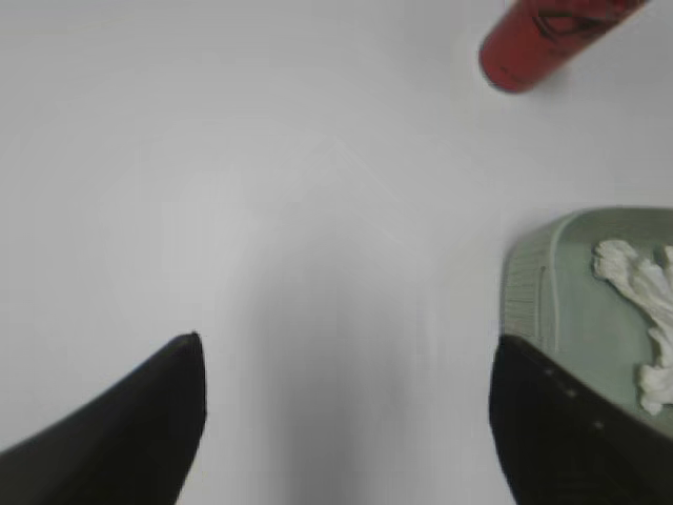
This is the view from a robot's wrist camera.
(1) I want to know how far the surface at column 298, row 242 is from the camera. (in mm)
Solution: 416
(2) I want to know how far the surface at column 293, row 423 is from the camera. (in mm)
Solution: 394
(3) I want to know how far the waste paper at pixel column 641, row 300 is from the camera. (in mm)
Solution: 430
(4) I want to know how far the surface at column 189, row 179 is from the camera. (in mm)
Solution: 413
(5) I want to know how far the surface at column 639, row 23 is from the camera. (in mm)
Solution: 494
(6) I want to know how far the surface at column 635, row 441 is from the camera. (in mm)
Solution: 77
